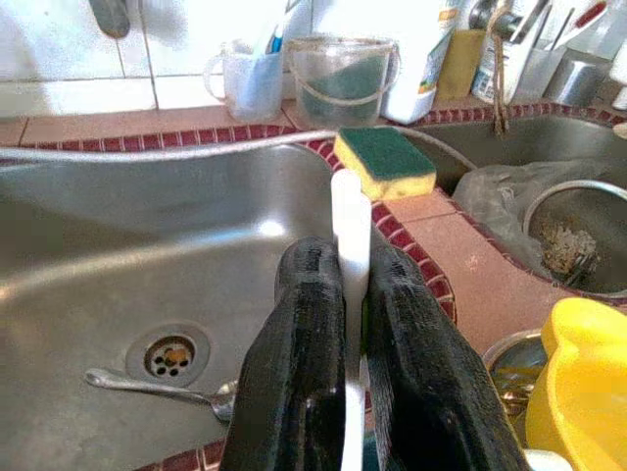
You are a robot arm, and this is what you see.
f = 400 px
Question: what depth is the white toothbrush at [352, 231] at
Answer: roughly 3.4 in

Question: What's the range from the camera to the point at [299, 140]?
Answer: roughly 17.8 in

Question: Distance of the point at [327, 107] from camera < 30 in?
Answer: yes

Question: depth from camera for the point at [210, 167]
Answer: roughly 17.8 in

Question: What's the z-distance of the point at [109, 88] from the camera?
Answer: roughly 17.5 in

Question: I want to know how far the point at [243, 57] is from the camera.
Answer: roughly 16.6 in

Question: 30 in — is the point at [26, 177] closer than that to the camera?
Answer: yes

